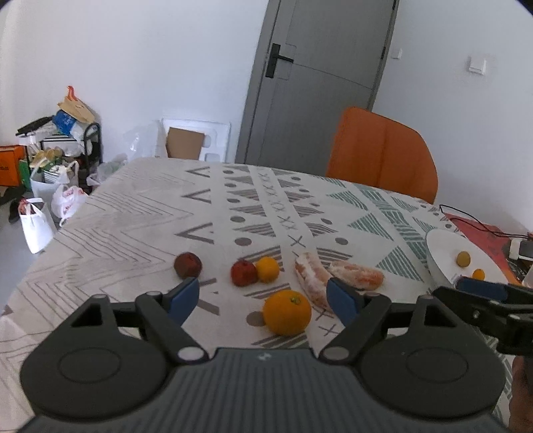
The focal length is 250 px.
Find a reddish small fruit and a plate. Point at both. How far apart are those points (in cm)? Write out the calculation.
Reddish small fruit: pixel (243, 269), depth ≈ 21.8 cm
Plate: pixel (445, 244), depth ≈ 32.8 cm
Gap in the image plane ≈ 31.6 cm
Depth gap = 32.8 − 21.8 = 11.0 cm
Straight-line distance = √(gap in the image plane² + depth gap²) = √(31.6² + 11.0²) = 33.5 cm
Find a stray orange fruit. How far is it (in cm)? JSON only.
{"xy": [287, 310], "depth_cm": 17.6}
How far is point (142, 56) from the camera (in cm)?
115.2
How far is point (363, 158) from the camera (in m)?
0.707
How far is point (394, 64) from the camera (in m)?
1.235
